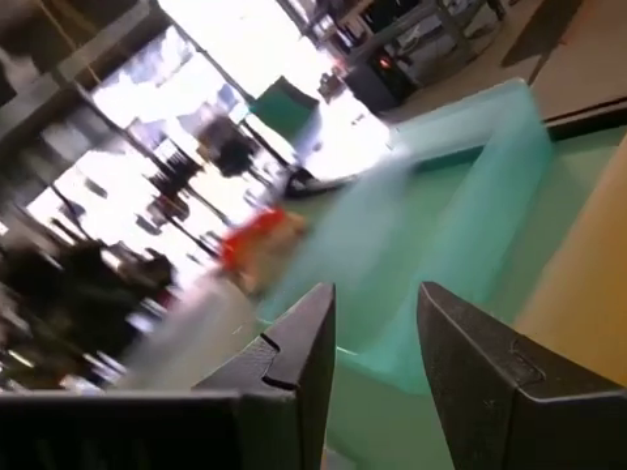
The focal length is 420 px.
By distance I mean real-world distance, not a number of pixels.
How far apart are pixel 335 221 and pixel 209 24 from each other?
4.009m

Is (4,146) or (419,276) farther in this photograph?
(4,146)

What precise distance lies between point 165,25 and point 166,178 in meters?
1.333

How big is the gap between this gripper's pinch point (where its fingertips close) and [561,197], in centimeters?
25.8

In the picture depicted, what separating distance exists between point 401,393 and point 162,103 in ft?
13.099

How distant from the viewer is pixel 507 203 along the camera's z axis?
0.303 metres

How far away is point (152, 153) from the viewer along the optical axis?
3.750 metres

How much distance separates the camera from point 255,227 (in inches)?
24.48

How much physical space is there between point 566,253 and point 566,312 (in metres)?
0.026

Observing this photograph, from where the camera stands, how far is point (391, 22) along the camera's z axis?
3365mm

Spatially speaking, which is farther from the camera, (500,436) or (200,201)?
(200,201)

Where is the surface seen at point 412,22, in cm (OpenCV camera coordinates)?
(77.2, -165.8, 327.3)

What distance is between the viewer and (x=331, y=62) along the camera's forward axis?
402.3 cm

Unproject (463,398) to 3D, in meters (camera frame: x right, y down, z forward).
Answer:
(0.028, 0.030, 0.077)

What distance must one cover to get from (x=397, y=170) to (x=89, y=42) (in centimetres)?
398.6

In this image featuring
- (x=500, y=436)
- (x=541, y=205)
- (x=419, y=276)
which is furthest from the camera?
(x=541, y=205)

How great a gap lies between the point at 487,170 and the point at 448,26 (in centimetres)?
343.7

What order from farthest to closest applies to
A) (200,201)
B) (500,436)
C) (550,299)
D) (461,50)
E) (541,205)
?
(200,201), (461,50), (541,205), (550,299), (500,436)

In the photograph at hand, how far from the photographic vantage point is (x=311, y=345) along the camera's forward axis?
7.3 centimetres

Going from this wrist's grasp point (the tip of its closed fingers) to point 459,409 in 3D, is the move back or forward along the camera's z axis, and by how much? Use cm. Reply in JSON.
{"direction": "back", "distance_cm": 2.9}

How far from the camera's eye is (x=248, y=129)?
3837 mm

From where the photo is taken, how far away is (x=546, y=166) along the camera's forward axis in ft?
1.091

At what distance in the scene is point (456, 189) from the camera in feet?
1.352

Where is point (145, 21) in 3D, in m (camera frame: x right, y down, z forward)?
(-1.428, -1.828, 3.741)

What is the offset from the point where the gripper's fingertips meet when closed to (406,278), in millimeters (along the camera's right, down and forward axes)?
(65, 21, 270)

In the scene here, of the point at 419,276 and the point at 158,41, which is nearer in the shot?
the point at 419,276

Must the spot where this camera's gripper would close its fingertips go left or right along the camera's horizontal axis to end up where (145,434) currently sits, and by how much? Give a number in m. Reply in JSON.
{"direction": "left", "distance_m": 0.033}
